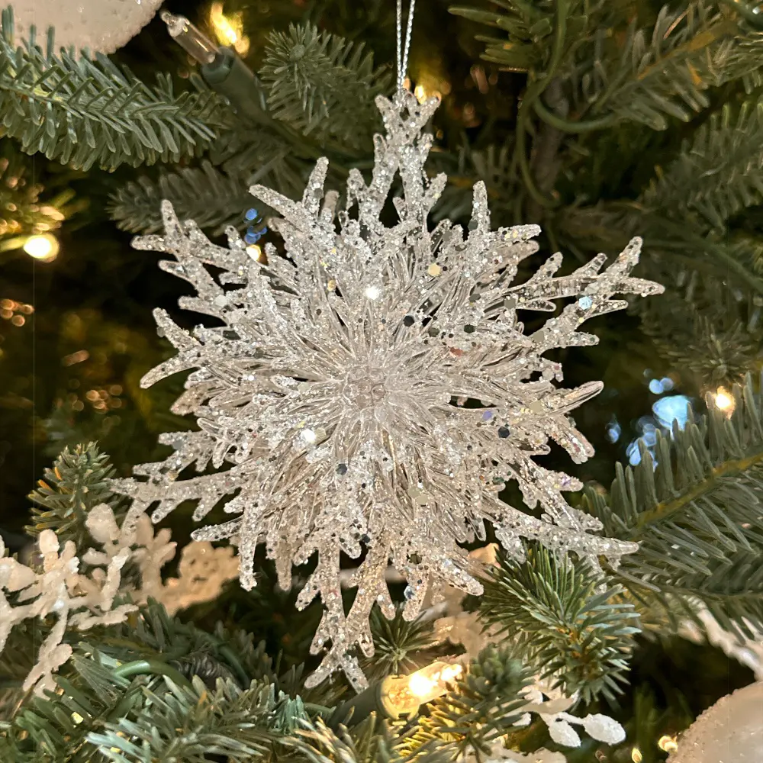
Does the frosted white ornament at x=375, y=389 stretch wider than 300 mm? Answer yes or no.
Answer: no
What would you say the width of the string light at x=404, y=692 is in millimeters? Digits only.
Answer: 11
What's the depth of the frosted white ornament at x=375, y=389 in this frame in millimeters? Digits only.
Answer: 243
